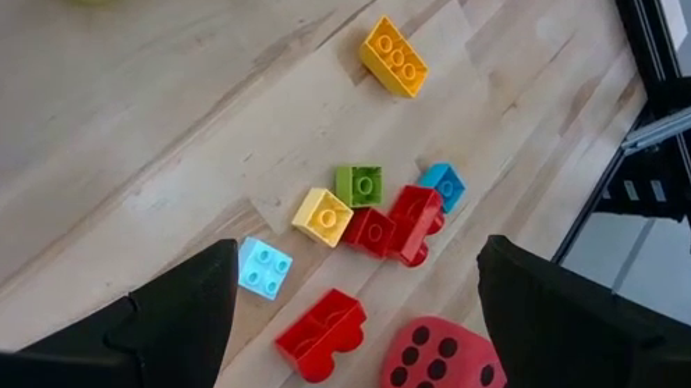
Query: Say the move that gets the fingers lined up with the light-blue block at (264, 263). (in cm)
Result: left by 4.6 centimetres; down by 10.4 centimetres
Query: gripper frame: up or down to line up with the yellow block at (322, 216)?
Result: down
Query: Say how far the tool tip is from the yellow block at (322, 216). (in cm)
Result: 22.2 centimetres
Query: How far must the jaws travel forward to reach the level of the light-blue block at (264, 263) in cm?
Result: 16.9 centimetres
